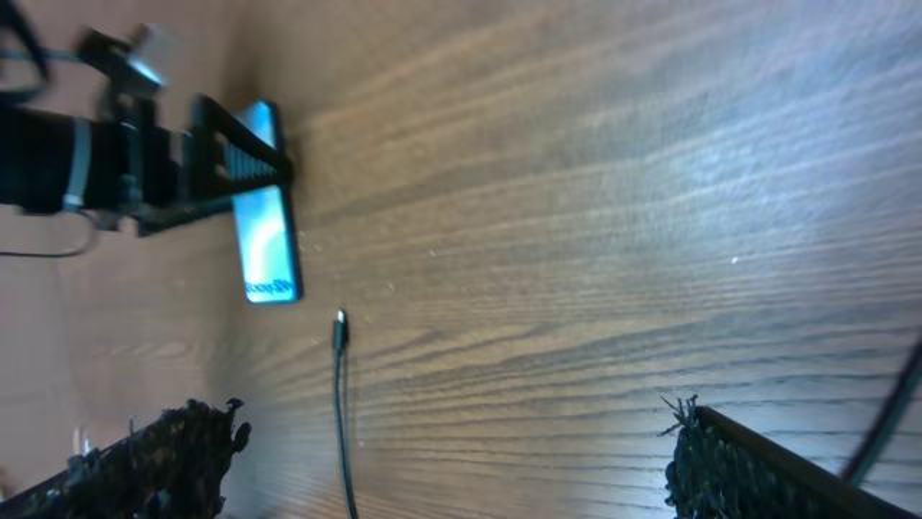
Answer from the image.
Operator: gap between jaw tips and the phone, in inches? Reply in plain English.
Robot: 13.0 inches in a straight line.
